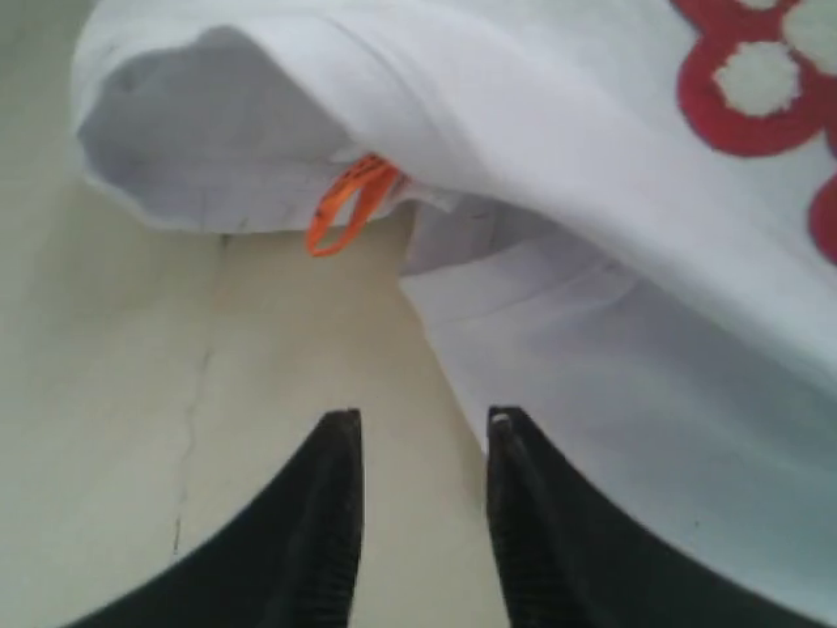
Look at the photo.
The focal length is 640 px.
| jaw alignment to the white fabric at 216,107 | 7.2cm left / 5.0cm up |
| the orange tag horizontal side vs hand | Left |
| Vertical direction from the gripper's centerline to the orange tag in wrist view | Up |
